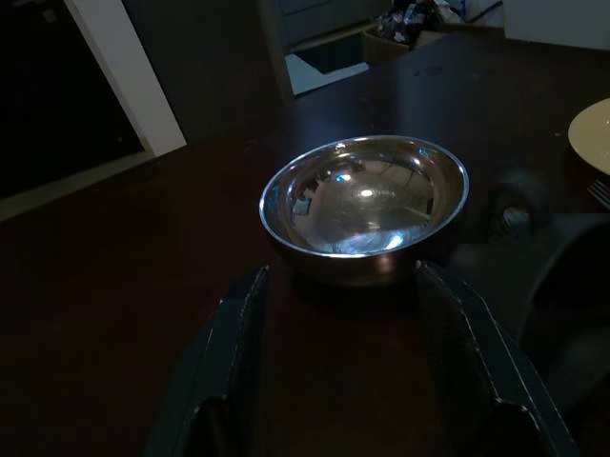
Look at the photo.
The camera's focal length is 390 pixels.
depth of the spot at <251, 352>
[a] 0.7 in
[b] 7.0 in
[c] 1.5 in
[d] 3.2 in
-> d
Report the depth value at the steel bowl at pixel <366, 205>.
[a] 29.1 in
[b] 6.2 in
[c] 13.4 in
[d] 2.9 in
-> c
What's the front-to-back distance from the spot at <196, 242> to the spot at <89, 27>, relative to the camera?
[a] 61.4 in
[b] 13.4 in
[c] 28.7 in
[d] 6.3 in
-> c
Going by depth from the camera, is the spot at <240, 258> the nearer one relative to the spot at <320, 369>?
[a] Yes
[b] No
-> b
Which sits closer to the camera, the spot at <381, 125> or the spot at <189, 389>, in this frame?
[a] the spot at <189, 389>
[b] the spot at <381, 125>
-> a
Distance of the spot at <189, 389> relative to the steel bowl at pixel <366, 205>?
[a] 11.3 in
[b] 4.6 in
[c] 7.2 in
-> a
